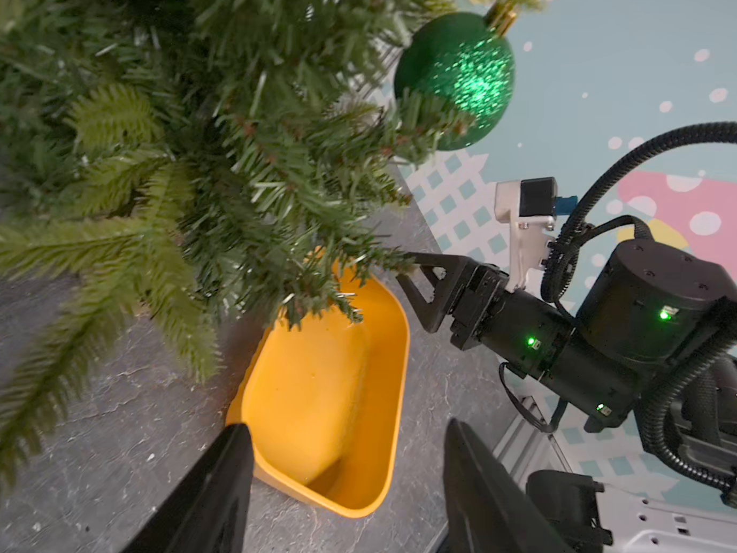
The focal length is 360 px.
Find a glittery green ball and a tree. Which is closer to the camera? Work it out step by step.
Glittery green ball: at (457, 64), depth ~ 15.5 cm
Tree: at (197, 154), depth ~ 19.1 cm
Depths: 15.5 < 19.1
Answer: glittery green ball
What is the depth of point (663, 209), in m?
0.544
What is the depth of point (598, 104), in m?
0.578
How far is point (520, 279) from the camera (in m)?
0.305
